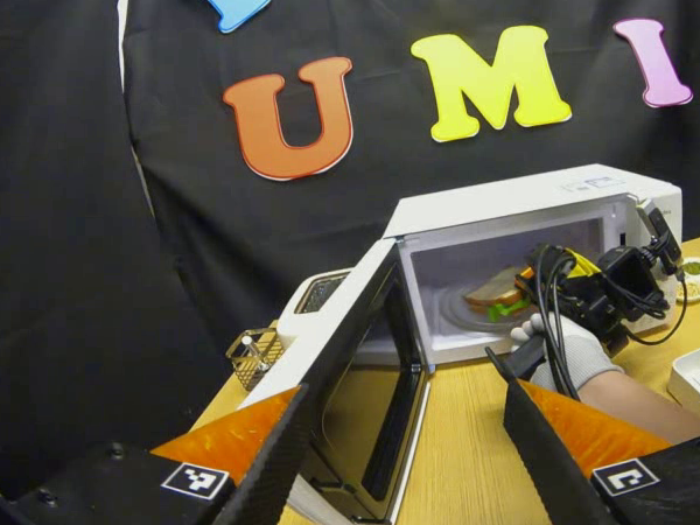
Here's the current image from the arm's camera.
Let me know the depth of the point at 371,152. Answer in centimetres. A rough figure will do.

77

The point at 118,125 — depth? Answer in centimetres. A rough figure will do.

73

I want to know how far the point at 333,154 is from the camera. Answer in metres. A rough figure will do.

0.77

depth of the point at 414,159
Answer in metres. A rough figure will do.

0.76

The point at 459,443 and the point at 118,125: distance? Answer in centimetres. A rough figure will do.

98

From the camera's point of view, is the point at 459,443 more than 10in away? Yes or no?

yes

